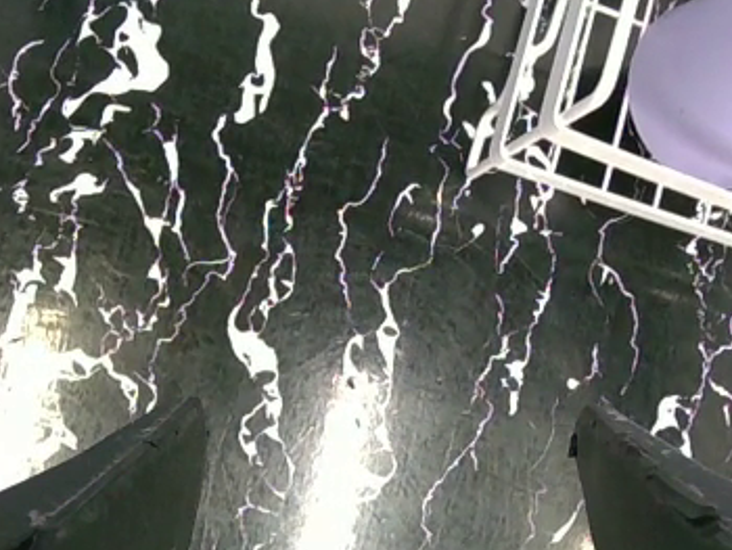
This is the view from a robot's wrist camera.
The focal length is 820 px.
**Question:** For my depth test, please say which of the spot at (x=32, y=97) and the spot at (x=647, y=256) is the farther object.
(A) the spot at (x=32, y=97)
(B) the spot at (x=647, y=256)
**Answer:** B

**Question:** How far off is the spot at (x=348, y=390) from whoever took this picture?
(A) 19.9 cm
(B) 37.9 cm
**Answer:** B

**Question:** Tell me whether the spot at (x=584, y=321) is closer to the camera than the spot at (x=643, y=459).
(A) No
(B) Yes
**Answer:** A

